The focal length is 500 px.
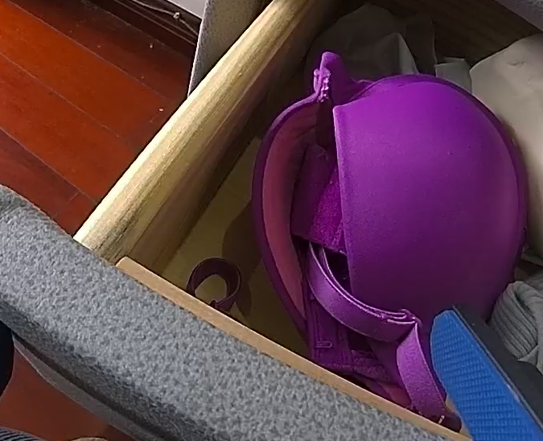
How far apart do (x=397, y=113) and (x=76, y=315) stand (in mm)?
131

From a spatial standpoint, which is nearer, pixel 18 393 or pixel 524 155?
pixel 524 155

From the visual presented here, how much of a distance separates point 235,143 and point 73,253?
0.378 ft

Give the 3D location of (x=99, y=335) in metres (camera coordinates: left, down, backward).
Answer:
(0.035, 0.024, -0.097)

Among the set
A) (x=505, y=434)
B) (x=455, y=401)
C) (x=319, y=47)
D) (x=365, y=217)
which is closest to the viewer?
(x=505, y=434)

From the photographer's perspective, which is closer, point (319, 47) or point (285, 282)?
point (285, 282)

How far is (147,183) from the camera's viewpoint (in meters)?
0.146

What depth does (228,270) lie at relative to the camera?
207 millimetres

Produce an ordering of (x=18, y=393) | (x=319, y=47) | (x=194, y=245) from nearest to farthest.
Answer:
(x=194, y=245), (x=319, y=47), (x=18, y=393)

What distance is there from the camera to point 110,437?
1.851ft

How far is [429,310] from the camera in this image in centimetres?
18.1

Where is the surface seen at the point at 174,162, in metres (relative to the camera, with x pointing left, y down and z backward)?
(0.031, -0.018, -0.153)

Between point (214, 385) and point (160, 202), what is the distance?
70mm

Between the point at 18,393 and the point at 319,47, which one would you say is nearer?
the point at 319,47

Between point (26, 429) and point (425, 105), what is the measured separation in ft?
1.990

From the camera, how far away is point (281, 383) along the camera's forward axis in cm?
9.9

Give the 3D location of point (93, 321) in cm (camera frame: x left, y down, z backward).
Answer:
(3.6, 2.1, -9.7)

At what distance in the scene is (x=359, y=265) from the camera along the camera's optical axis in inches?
6.77

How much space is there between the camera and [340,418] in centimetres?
9.8

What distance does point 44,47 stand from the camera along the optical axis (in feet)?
2.694

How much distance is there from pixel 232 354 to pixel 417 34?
24.4 centimetres

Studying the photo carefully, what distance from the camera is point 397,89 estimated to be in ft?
0.597

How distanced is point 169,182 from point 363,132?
0.226 ft
